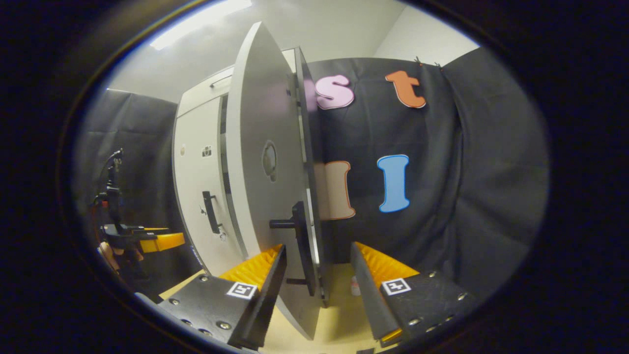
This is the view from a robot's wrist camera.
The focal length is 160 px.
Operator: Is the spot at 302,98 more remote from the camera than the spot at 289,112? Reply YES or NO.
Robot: YES
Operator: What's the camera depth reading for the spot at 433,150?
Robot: Approximately 448 mm.
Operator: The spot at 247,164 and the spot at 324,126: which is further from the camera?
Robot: The spot at 324,126, I'd say.
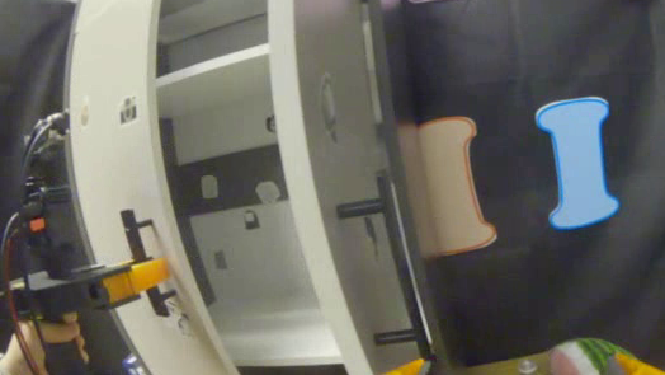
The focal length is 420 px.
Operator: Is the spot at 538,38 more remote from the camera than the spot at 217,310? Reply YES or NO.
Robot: NO
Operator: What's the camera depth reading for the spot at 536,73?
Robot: Approximately 552 mm.
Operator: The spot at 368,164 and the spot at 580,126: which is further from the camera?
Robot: The spot at 580,126, I'd say.
